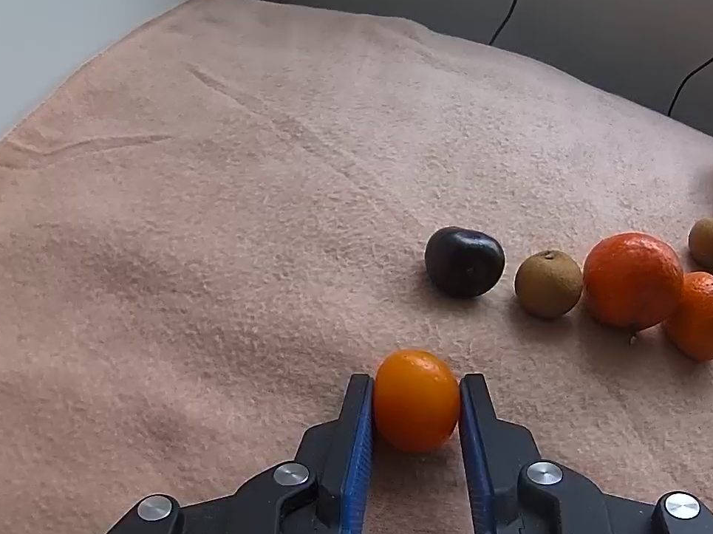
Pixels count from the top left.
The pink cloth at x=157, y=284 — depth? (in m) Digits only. 0.132
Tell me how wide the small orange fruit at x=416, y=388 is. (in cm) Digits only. 2.2
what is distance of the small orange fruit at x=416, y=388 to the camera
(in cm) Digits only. 10.7
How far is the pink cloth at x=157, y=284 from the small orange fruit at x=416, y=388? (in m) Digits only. 0.092
